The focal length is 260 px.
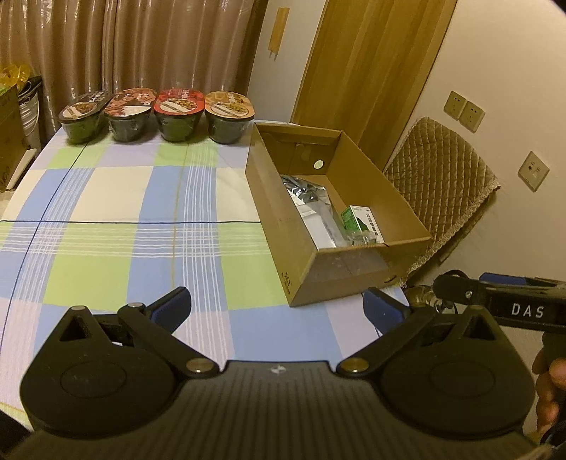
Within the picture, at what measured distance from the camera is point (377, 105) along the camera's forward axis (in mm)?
873

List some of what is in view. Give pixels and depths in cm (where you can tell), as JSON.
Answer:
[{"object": "silver foil pouch", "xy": [311, 198]}, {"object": "open cardboard box", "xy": [279, 198], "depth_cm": 38.1}, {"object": "quilted chair", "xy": [442, 191], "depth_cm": 75.3}]

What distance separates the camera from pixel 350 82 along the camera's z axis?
30.73 inches

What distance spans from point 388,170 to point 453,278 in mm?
935

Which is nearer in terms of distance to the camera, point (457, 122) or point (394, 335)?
point (394, 335)

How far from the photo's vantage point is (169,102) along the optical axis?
23.21 inches

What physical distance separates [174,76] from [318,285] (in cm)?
156.1

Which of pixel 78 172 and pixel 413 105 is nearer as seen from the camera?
pixel 78 172

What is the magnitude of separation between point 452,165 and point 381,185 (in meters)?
0.473

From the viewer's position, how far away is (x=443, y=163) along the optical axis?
0.752 metres

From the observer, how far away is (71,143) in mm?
526

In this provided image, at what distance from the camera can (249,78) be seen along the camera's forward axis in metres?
1.425

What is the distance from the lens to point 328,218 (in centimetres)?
42.8

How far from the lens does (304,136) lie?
554 mm

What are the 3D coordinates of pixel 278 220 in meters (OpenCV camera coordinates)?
(0.002, -0.007, 0.398)

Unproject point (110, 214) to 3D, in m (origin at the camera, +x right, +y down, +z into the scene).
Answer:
(-0.307, -0.019, 0.415)

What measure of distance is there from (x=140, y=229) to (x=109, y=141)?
344mm

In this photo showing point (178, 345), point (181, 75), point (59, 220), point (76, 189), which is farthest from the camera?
point (181, 75)
